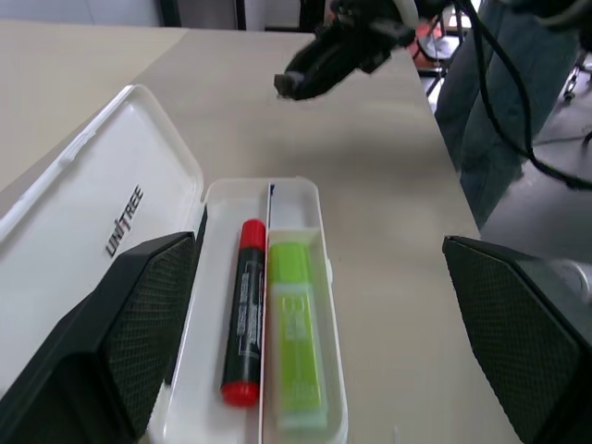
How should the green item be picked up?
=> Open the jaws around its narrow sides, grip it gently, and lift it straight up out of the case.
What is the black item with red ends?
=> A marker pen
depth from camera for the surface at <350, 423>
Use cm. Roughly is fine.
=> The surface at <350, 423> sits about 18 centimetres away.
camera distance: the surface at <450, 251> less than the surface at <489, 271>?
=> No
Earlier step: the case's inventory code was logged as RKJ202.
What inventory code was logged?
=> RKJ202
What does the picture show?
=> An open white case on a table holds a black and red marker and a green tube-like item, with dark gripper jaws on both sides and another dark robotic device in the background.
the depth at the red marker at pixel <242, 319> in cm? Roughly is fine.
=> About 20 centimetres.
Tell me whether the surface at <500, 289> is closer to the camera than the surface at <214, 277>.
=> Yes
